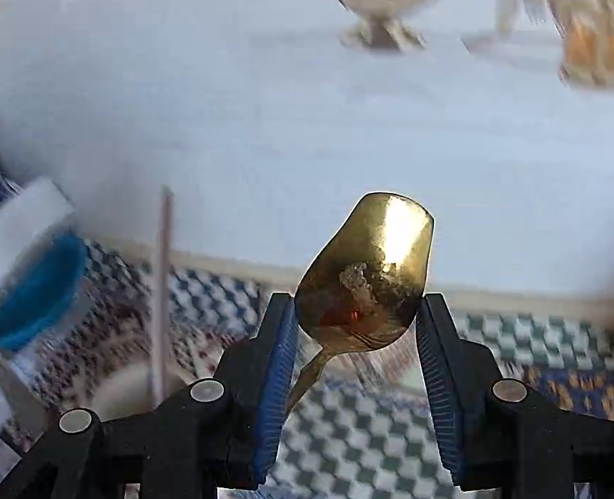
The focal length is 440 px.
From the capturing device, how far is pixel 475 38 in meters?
0.237

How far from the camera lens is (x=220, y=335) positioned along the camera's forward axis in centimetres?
42.3

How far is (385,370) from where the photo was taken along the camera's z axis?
366mm

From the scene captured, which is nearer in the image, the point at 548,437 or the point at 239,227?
the point at 548,437

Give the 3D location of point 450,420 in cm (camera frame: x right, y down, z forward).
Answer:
(2.6, 3.3, 7.6)

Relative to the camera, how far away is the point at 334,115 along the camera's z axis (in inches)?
12.07

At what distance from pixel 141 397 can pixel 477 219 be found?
0.932 feet

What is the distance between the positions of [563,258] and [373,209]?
0.882ft

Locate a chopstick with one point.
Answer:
(162, 284)

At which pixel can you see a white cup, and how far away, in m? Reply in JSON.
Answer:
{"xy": [127, 392], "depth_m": 0.286}

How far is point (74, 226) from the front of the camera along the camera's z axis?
51.3 centimetres

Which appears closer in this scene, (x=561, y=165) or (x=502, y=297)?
(x=561, y=165)

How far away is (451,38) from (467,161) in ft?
0.300

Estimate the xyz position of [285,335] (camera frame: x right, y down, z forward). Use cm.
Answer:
(-0.5, 2.1, 10.6)

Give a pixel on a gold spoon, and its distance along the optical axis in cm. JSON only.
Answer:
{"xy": [372, 274], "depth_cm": 12.3}

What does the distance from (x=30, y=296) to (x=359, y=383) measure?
1.265 ft

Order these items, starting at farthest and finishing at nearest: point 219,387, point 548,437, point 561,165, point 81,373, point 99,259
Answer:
point 99,259, point 81,373, point 561,165, point 219,387, point 548,437

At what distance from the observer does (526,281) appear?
347mm

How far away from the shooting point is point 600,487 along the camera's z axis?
5.9 cm

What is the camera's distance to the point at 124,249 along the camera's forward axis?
0.490 metres
